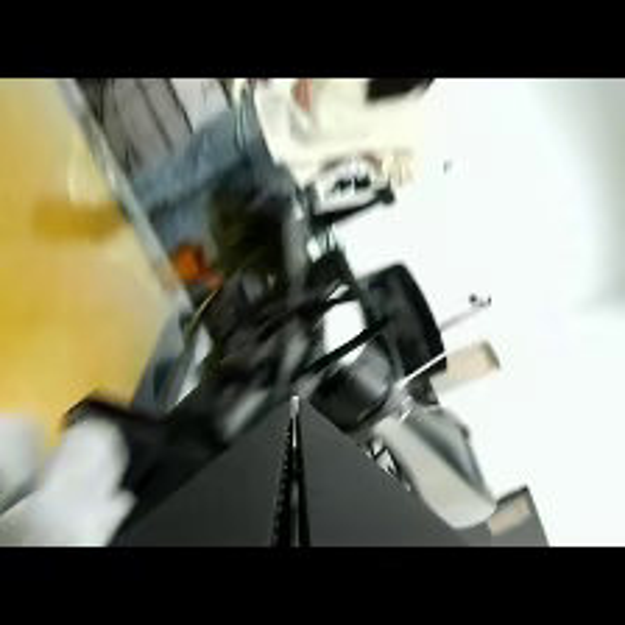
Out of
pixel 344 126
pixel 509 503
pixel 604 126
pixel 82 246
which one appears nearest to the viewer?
pixel 82 246

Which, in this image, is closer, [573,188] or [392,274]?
[392,274]

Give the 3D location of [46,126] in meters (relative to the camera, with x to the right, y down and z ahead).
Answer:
(-0.350, -0.281, 0.958)

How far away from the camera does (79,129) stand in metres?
1.074

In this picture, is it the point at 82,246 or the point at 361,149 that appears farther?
the point at 361,149

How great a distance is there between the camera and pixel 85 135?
1.088 metres

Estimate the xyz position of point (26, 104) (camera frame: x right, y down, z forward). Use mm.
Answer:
(-364, -301, 922)

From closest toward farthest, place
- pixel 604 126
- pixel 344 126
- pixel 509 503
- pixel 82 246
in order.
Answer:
pixel 82 246 → pixel 509 503 → pixel 344 126 → pixel 604 126

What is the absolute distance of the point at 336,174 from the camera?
270.1 centimetres

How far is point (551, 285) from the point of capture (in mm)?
5015

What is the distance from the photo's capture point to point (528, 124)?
4.465 metres

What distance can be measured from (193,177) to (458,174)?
265.8cm

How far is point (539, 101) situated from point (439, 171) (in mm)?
773

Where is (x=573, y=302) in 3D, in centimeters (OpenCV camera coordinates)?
(214.5, -15.4, 509.0)

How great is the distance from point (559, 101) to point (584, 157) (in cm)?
45.0

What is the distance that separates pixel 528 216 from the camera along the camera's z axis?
15.607 feet

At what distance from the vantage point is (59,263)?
33.93 inches

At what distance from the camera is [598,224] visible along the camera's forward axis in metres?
4.840

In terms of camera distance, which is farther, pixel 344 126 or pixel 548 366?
pixel 548 366

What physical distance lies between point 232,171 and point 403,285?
3.132 feet

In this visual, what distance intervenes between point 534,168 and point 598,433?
5.981ft

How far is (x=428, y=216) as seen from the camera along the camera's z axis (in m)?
4.694

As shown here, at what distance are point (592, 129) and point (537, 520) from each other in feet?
11.996
